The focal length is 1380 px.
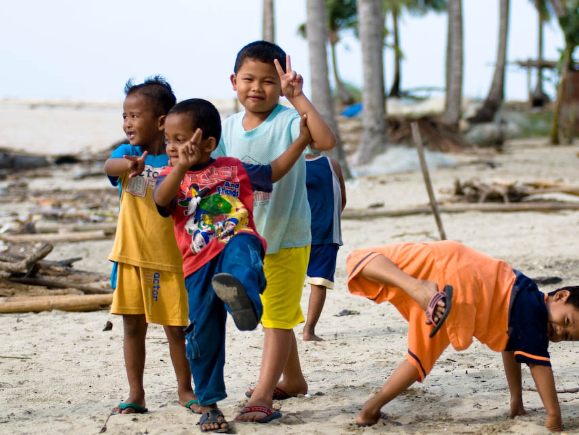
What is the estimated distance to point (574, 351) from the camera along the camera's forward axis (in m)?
8.77

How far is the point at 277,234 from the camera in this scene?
660 cm

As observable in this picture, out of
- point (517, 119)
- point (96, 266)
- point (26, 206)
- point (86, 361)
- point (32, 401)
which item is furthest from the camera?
point (517, 119)

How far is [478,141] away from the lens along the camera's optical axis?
48.3 metres

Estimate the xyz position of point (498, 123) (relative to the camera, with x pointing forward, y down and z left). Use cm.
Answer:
(5108, -348, -774)

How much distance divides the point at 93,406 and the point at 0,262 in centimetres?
532

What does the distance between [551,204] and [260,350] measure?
1210cm

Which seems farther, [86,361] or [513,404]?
[86,361]

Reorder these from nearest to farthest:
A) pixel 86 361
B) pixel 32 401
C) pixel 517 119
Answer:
pixel 32 401 → pixel 86 361 → pixel 517 119

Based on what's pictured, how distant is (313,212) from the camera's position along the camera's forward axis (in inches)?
361

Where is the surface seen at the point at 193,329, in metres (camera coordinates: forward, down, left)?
(5.97, 0.48, 0.41)

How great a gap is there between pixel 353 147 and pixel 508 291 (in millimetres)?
39148

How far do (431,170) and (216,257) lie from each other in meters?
27.2

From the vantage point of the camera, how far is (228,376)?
8241 mm

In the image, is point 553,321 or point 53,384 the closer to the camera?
point 553,321

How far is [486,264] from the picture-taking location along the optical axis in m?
6.06

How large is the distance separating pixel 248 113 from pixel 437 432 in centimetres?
181

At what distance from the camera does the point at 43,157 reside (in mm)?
40578

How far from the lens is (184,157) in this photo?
18.6 feet

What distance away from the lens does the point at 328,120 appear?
25752 millimetres

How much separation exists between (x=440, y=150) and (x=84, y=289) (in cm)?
2973

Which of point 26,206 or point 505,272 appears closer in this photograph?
point 505,272

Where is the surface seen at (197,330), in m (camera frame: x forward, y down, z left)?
(5.94, 0.49, 0.40)
